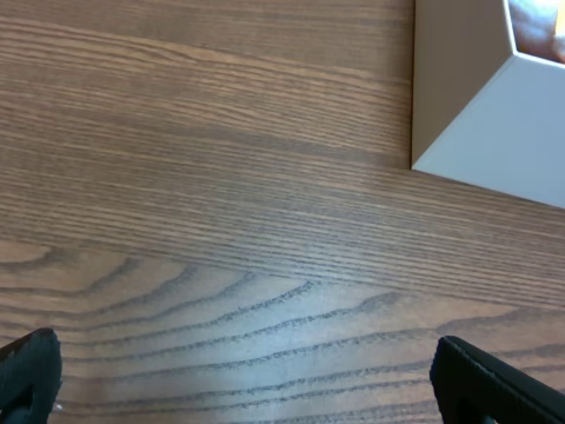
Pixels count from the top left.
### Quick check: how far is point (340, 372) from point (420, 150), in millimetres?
142 millimetres

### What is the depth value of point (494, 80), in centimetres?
18.4 centimetres

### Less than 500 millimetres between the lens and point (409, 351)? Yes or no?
yes

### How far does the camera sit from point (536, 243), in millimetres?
246 millimetres

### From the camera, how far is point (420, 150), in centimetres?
24.5 centimetres

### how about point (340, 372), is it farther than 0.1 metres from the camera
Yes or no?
yes

